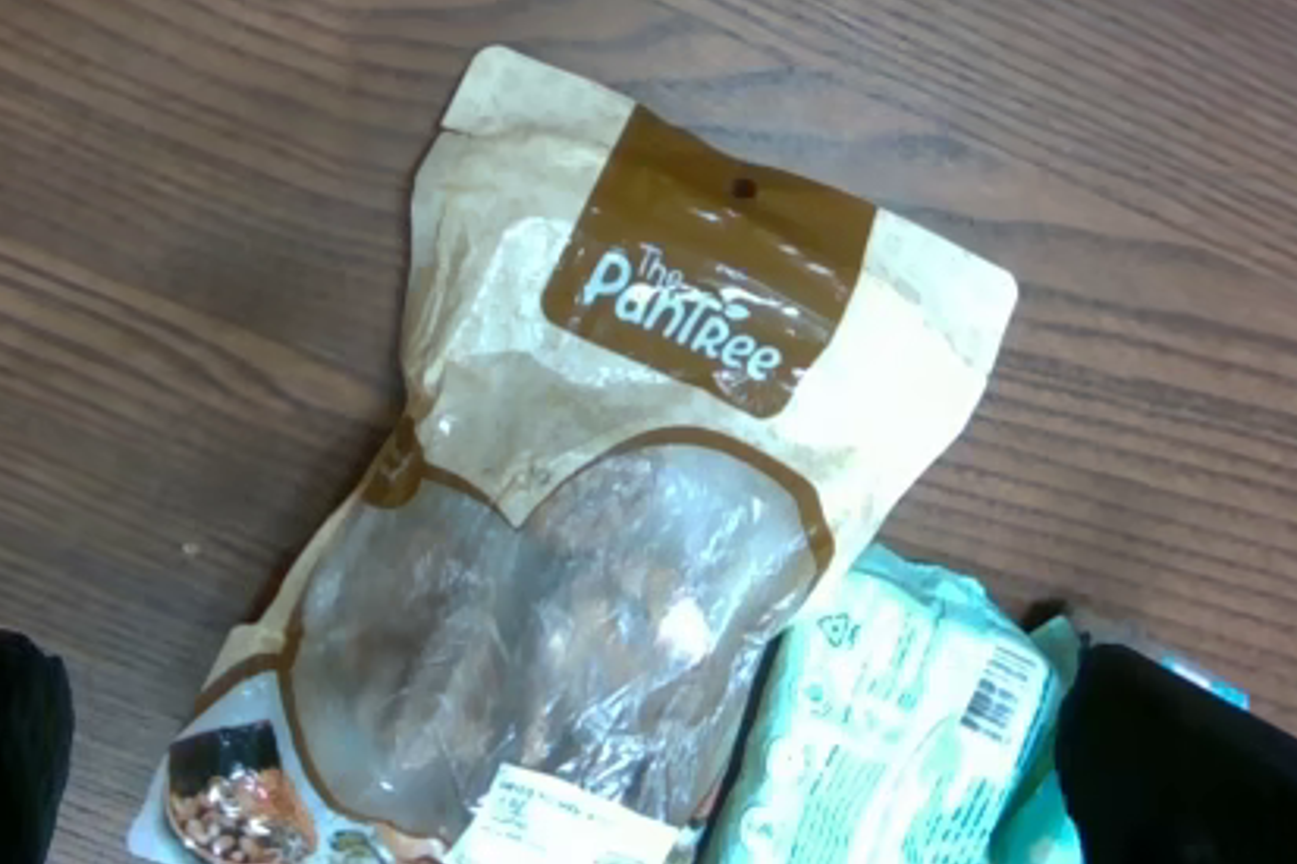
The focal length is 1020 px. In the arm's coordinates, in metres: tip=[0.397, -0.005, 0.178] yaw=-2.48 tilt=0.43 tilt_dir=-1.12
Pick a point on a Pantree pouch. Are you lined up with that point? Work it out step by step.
Pantree pouch: at (695, 340)
Going straight down, the gripper lands at: (486, 452)
Error right in the picture ≈ 0.052 m
Error up in the picture ≈ 0.026 m
Picture right, in the arm's axes = (cos(yaw), sin(yaw)) = (cos(-2.48), sin(-2.48)) = (-0.789, -0.614)
Picture up, in the arm's axes = (-sin(yaw), cos(yaw)) = (0.614, -0.789)
Move = error right × picture right + error up × picture up = 0.052 × (-0.789, -0.614) + 0.026 × (0.614, -0.789) = (-0.025, -0.052) m
Goal = tip + move = (0.397, -0.005) + (-0.025, -0.052) = (0.372, -0.057) m
Length of the move = √((-0.025)² + (-0.052)²) = 0.058 m
Lined up (within 0.02 m)? 0.058 ≥ 0.02, so no
